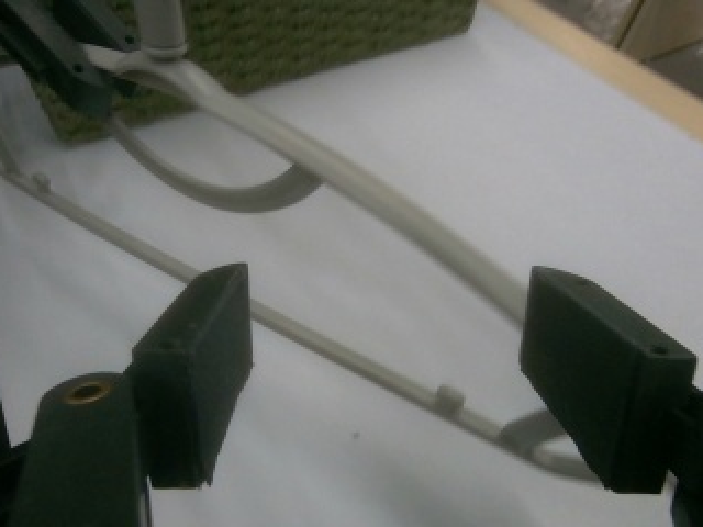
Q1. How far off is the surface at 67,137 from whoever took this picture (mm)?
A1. 324 mm

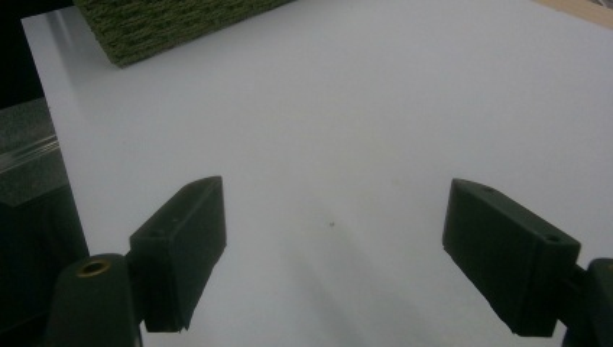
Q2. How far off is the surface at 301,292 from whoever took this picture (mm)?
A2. 178 mm

